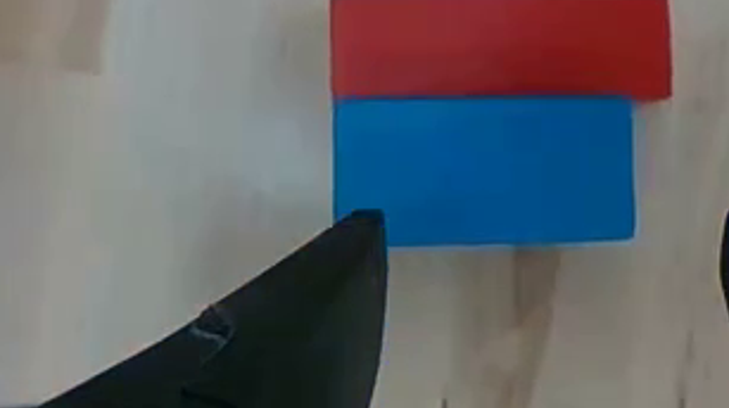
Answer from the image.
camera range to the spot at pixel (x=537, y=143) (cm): 15
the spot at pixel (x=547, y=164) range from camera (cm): 15
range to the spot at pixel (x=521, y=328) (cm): 18
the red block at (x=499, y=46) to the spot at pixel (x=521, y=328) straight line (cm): 7
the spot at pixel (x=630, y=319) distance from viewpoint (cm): 18
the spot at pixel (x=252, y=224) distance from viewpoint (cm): 19
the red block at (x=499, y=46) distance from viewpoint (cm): 16
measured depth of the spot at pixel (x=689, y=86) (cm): 17
